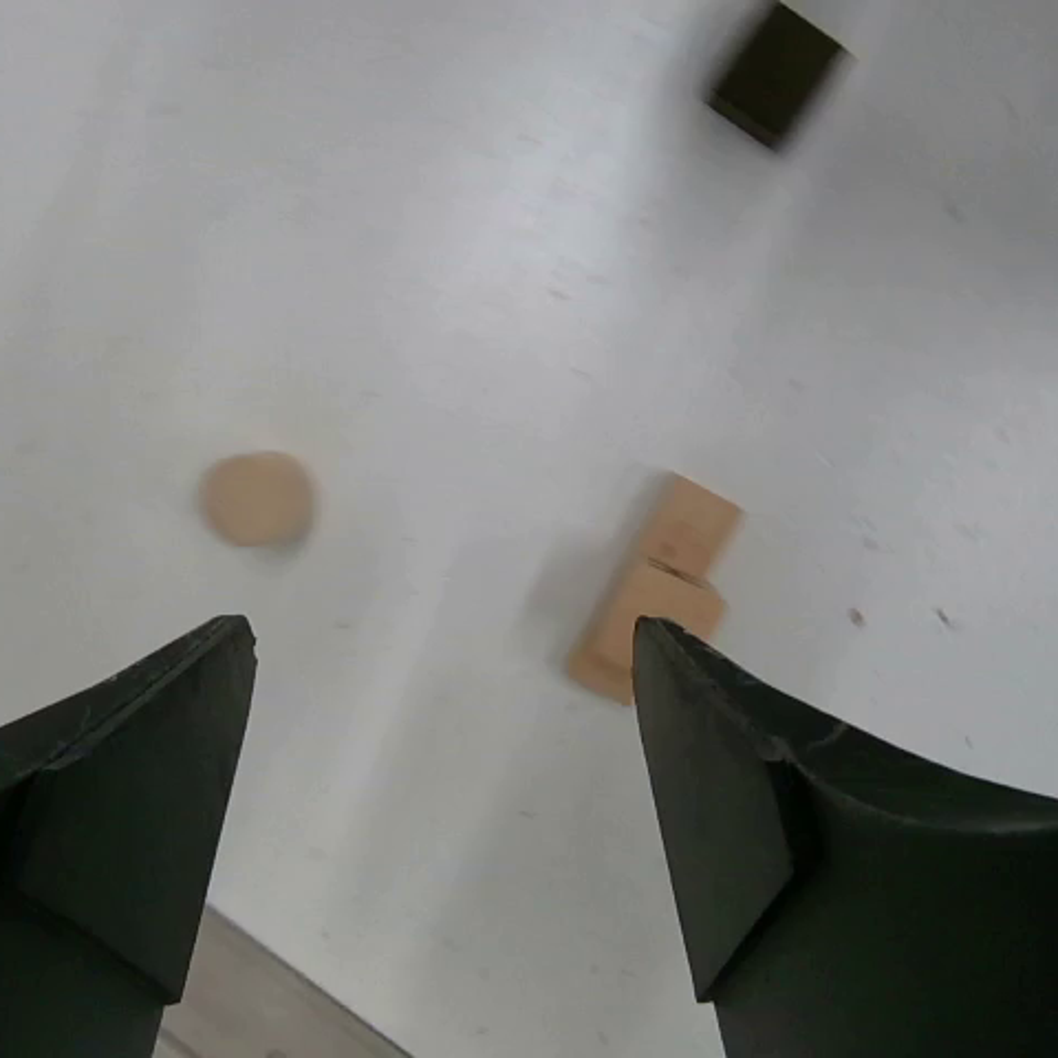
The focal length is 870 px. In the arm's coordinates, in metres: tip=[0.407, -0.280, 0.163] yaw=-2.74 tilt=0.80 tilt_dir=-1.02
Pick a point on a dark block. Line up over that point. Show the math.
Dark block: pixel (783, 65)
Spot straight below the gripper: (516, 545)
Gap right in the image: about 0.080 m
Gap up in the image: about 0.143 m
Image right, in the arm's axes = (cos(yaw), sin(yaw)) = (cos(-2.74), sin(-2.74)) = (-0.920, -0.391)
Image up, in the arm's axes = (-sin(yaw), cos(yaw)) = (0.391, -0.920)
Move = gap right * image right + gap up * image up = 0.080 * (-0.920, -0.391) + 0.143 * (0.391, -0.920) = (-0.018, -0.163) m
Target = tip + move = (0.407, -0.280) + (-0.018, -0.163) = (0.389, -0.443) m
Distance to move = sqrt((-0.018)^2 + (-0.163)^2) = 0.164 m
Lined up to begin with (within 0.02 m)? 0.164 >= 0.02, so no
